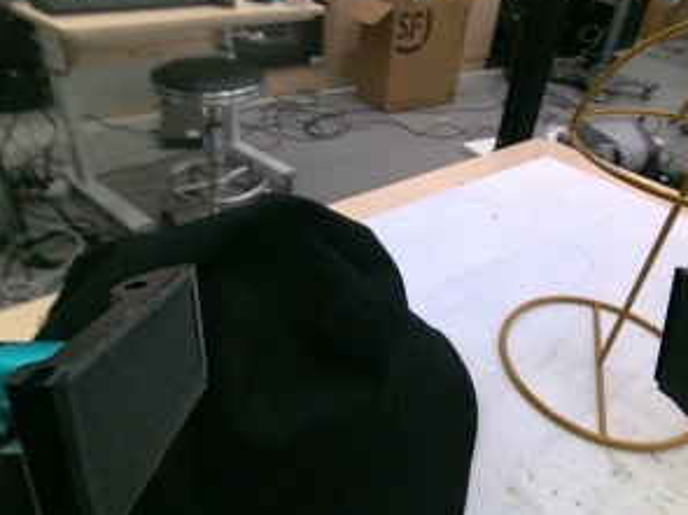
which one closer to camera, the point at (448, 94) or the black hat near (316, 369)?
black hat near (316, 369)

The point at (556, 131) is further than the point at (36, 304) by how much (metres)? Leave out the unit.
2.04

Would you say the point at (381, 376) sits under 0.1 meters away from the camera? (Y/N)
N

